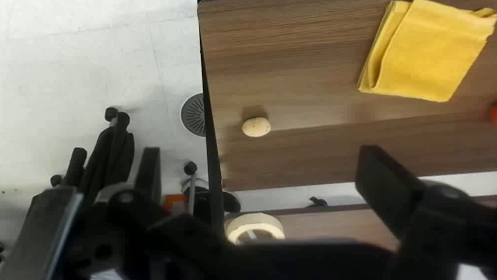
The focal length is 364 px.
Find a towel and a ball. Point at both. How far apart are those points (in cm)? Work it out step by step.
Towel: pixel (428, 52), depth ≈ 65.0 cm
Ball: pixel (256, 127), depth ≈ 75.4 cm
Offset across the image ≈ 32.0 cm
Depth offset = 75.4 - 65.0 = 10.4 cm
Total distance = √(offset across the image² + depth offset²) = √(32.0² + 10.4²) = 33.6 cm
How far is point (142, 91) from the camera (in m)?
1.57
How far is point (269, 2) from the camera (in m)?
0.62
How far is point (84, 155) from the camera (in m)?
1.69
